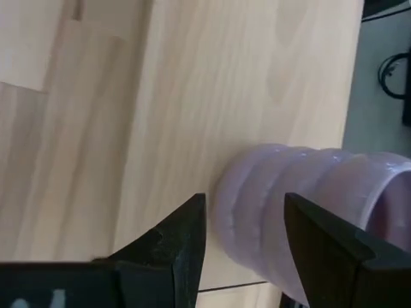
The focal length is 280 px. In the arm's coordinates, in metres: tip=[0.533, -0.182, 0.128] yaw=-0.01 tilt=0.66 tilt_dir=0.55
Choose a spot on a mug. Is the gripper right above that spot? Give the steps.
Mug: at (300, 178)
Going straight down, the gripper lands at: (170, 181)
Gap right in the image ≈ 0.052 m
Gap up in the image ≈ 0.005 m
Image right, in the arm's axes = (cos(yaw), sin(yaw)) = (cos(-0.01), sin(-0.01)) = (1.000, -0.010)
Image up, in the arm's axes = (-sin(yaw), cos(yaw)) = (0.010, 1.000)
Move = gap right × image right + gap up × image up = 0.052 × (1.000, -0.010) + 0.005 × (0.010, 1.000) = (0.052, 0.004) m
New position = tip + move = (0.533, -0.182) + (0.052, 0.004) = (0.585, -0.178) m
Distance to move = √(0.052² + 0.004²) = 0.052 m
Lined up (within 0.02 m)? 0.052 ≥ 0.02, so no
